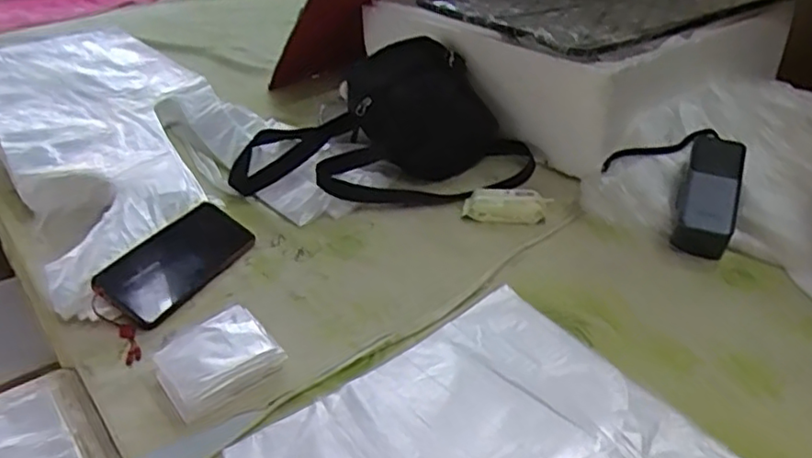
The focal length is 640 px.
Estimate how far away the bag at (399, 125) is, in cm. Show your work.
Opposite edges: (230, 169), (534, 169)
Actual size ~ 38.8 cm
Apparent size = 534 - 230 = 304 px
Depth = focal length * actual size / apparent size = 640 * 38.8 / 304 = 81.7 cm
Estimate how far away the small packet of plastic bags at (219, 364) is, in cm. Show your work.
Opposite edges: (164, 391), (264, 328)
Actual size ~ 10.2 cm
Apparent size = sqrt((264 - 164)**2 + (391 - 328)**2) = 118 px
Depth = focal length * actual size / apparent size = 640 * 10.2 / 118 = 55.3 cm
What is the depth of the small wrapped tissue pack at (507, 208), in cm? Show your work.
Opposite edges: (464, 201), (553, 201)
Actual size ~ 10.3 cm
Apparent size = 553 - 464 = 89 px
Depth = focal length * actual size / apparent size = 640 * 10.3 / 89 = 74.1 cm
